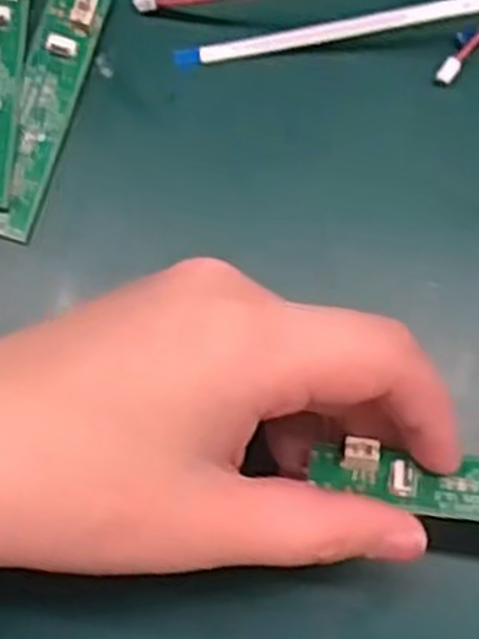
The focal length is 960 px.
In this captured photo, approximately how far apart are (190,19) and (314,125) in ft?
0.163

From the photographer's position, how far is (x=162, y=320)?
204mm

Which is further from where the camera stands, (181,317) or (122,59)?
(122,59)

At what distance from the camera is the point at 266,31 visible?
0.979 feet

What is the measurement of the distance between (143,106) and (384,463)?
0.130 meters

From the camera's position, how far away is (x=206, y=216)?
28.7 cm

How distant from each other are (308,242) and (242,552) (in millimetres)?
108

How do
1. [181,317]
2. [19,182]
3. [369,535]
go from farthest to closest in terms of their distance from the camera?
[19,182] > [369,535] > [181,317]

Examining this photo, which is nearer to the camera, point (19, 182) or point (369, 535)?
point (369, 535)

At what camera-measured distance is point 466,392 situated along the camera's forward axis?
275 mm

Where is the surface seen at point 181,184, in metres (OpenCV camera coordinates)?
(-0.017, -0.040, 0.288)

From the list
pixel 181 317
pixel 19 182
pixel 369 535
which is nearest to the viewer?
pixel 181 317

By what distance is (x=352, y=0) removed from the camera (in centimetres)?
30.0

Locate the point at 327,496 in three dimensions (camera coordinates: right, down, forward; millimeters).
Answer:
(20, 41, 221)

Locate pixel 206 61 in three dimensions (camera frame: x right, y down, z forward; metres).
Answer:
(-0.010, -0.078, 0.295)

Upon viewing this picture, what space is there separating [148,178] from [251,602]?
0.128 metres

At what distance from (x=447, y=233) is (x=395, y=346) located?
3.39 inches

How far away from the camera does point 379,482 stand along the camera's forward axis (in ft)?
0.776

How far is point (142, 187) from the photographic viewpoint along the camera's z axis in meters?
0.286

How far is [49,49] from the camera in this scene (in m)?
0.287

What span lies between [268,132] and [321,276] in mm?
47

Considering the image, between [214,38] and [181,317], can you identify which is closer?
[181,317]

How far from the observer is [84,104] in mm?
288
